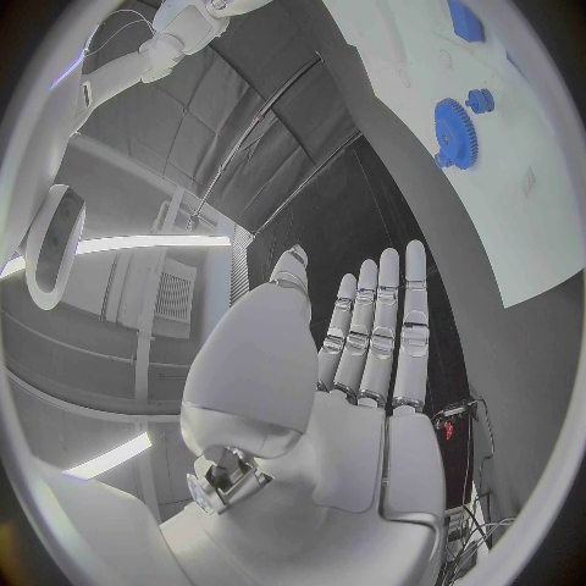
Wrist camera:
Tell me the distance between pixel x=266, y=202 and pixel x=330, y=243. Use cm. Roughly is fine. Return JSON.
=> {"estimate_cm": 68}
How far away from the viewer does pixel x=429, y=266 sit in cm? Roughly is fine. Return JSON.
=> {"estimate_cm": 59}
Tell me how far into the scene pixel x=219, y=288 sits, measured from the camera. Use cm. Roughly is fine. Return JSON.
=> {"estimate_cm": 180}
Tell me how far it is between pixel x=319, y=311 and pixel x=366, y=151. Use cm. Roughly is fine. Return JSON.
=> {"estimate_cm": 80}
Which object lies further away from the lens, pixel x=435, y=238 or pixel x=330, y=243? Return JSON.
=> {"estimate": "pixel x=330, y=243"}
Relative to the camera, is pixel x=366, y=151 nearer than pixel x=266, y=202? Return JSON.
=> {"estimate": true}
